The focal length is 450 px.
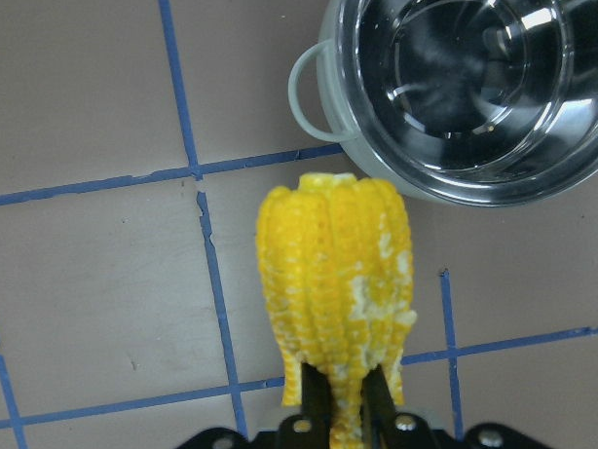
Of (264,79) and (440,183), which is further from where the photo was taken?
(264,79)

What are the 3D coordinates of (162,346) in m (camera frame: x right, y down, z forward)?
(-0.145, 0.129, 0.481)

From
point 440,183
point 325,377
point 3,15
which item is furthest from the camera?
point 3,15

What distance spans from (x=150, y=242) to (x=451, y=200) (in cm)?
29.7

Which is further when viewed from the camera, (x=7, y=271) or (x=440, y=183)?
(x=7, y=271)

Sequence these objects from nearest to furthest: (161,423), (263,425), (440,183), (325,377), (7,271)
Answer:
(263,425), (325,377), (440,183), (7,271), (161,423)

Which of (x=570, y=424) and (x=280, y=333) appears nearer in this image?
(x=280, y=333)

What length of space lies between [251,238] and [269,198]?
0.320 meters

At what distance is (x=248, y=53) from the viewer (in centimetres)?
43.5

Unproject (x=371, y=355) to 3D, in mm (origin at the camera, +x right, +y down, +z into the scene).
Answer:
(23, 41, 141)

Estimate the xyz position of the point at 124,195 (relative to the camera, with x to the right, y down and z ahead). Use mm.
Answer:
(-175, -29, 454)

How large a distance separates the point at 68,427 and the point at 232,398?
0.593ft

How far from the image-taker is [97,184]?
45.1 centimetres

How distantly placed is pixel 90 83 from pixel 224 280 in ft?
0.760

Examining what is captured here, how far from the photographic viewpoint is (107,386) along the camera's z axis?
48.6 centimetres

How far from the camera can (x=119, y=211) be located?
45.6cm

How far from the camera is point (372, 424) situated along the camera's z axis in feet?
0.393

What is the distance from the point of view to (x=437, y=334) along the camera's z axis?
48.7cm

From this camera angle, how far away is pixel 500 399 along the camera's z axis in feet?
1.648

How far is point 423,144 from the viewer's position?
401 millimetres

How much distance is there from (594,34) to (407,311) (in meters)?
0.353

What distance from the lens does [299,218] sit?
5.36 inches

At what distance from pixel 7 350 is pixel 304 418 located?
483 mm
